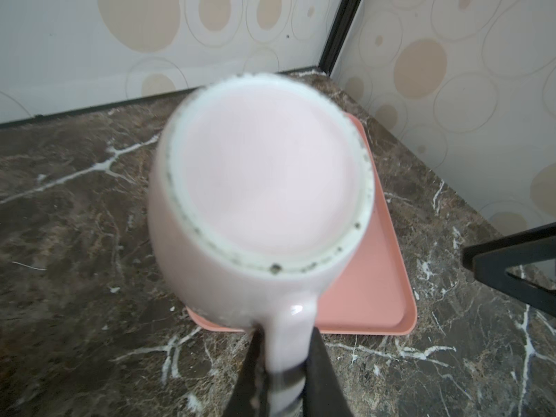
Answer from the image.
Question: What's the z-distance of the point at (x=467, y=92) from the camera? In centimeters, please.
Answer: 43.5 cm

Question: camera to the point at (x=361, y=322) distance pls
In centimeters, please.
Answer: 26.7 cm

Question: Which lies at a shorter distance from the camera: the point at (x=48, y=25) or the point at (x=415, y=130)?
Answer: The point at (x=48, y=25)

Question: How much distance lies between the point at (x=150, y=386) and the point at (x=361, y=322), point to point? In centimeters, please.
Answer: 21.5 cm

